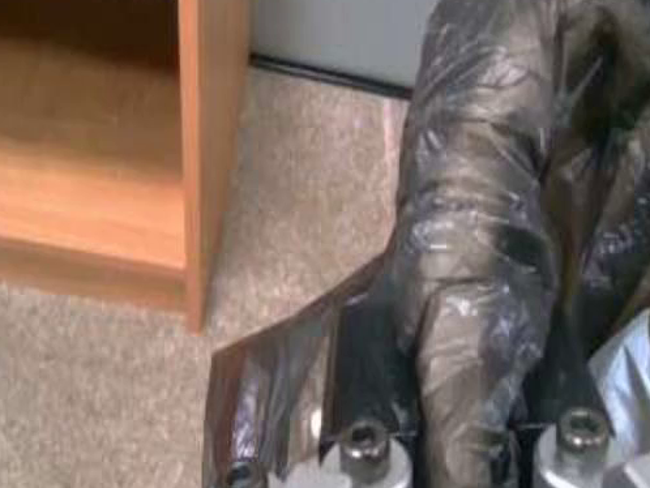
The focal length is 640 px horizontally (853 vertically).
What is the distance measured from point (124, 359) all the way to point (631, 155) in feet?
1.762

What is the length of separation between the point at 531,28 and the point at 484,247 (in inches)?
1.76

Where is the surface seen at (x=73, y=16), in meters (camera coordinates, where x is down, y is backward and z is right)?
(-0.189, -0.745, -0.276)

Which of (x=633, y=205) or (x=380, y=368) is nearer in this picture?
(x=380, y=368)

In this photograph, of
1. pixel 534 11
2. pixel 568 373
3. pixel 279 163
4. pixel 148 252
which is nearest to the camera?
pixel 568 373

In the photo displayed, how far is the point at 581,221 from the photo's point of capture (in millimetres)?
163

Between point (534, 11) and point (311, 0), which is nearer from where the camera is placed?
point (534, 11)

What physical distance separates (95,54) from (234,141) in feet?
0.541

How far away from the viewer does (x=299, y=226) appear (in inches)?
28.25

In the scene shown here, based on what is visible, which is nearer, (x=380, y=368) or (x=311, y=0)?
(x=380, y=368)

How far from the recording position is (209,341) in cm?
63.5

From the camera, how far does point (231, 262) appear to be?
678mm

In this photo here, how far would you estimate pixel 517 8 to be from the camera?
142 millimetres

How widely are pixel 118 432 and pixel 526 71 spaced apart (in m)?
0.514

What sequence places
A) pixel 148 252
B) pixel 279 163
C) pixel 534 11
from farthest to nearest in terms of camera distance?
pixel 279 163 → pixel 148 252 → pixel 534 11

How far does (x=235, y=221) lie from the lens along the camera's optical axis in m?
0.708

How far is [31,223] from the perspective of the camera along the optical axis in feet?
1.958

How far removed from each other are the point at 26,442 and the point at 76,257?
4.92 inches

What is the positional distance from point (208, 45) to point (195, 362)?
9.96 inches

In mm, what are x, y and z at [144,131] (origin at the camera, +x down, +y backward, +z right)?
(-86, -677, -182)

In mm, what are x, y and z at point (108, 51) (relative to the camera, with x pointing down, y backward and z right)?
(-156, -727, -232)

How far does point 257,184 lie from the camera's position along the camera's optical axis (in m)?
0.742

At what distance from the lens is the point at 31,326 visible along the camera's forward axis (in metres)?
0.623
